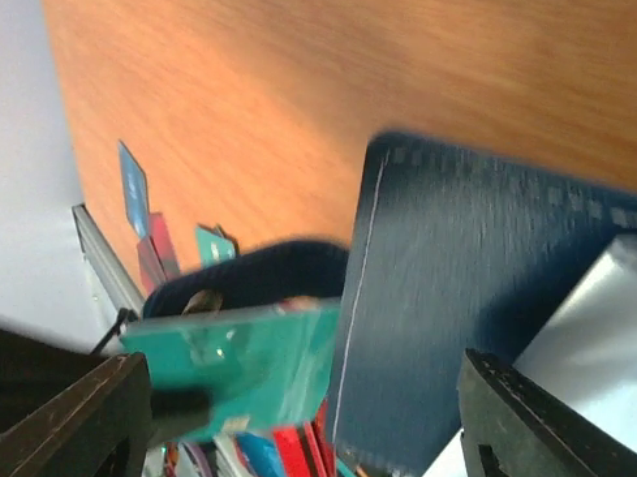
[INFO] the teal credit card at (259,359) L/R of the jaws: left
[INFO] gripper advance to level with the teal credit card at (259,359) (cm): 2.7
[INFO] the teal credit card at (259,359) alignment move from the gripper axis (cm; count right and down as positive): [-1.1, 2.0]
